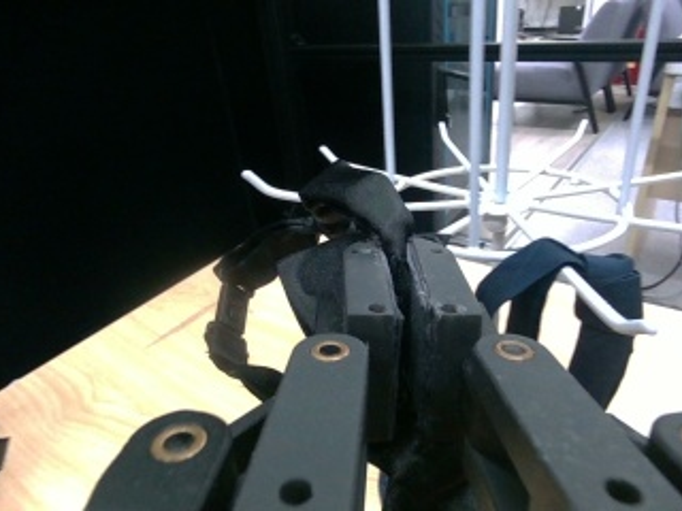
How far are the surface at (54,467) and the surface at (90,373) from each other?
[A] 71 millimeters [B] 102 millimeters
B
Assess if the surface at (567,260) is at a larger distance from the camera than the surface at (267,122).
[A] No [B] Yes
A
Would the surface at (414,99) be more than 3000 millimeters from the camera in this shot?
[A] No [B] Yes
A
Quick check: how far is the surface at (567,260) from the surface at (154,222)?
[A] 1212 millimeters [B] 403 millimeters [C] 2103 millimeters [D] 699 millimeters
A
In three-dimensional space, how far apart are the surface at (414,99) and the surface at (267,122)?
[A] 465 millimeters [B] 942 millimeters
A
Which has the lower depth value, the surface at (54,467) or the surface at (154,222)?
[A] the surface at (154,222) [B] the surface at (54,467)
B
